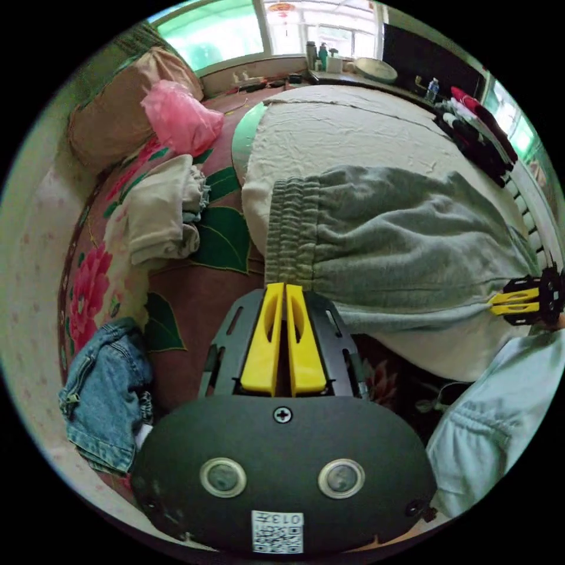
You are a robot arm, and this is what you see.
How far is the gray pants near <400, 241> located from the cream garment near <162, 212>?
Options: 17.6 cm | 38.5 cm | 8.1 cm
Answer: 38.5 cm
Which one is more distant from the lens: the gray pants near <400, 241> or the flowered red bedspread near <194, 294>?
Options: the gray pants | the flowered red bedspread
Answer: the flowered red bedspread
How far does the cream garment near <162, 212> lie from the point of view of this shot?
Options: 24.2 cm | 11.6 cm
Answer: 24.2 cm
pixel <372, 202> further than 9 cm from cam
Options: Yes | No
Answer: Yes
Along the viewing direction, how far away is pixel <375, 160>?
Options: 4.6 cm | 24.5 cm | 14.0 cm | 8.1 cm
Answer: 24.5 cm
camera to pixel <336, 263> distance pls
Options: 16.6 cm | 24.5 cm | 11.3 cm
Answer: 16.6 cm
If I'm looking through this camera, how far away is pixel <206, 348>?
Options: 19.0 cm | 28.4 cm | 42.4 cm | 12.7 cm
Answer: 28.4 cm
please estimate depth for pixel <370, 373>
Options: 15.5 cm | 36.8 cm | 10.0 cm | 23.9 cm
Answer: 23.9 cm
